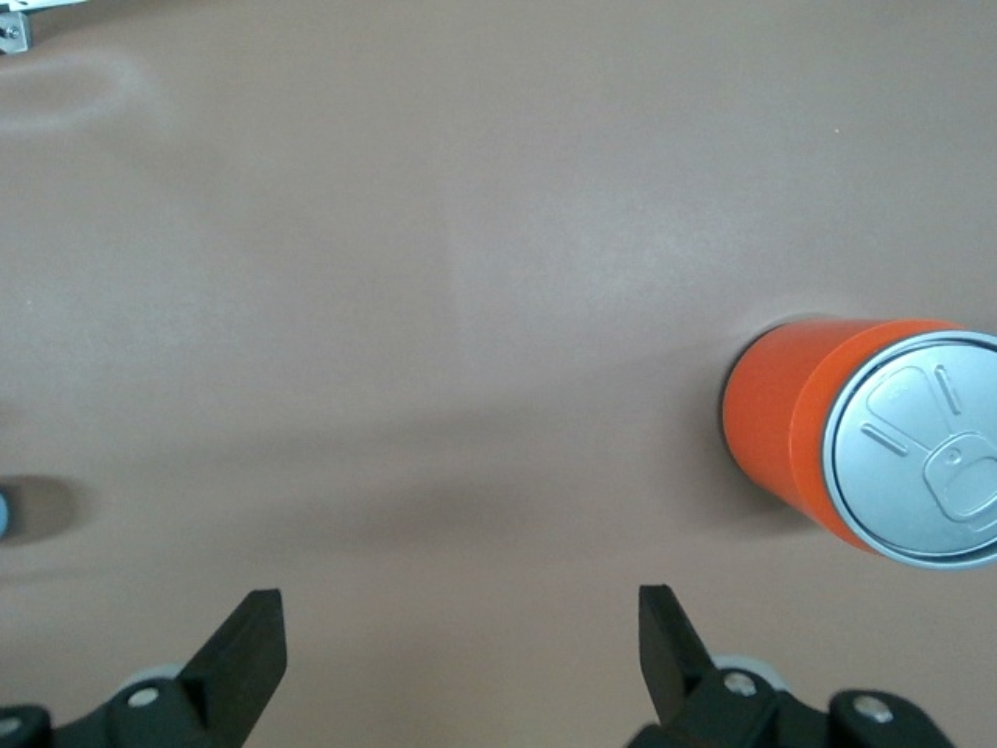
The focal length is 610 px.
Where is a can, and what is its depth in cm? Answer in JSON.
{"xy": [863, 419], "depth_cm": 40.9}
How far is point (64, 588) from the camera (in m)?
0.676
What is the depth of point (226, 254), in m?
0.626
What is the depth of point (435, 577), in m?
0.650
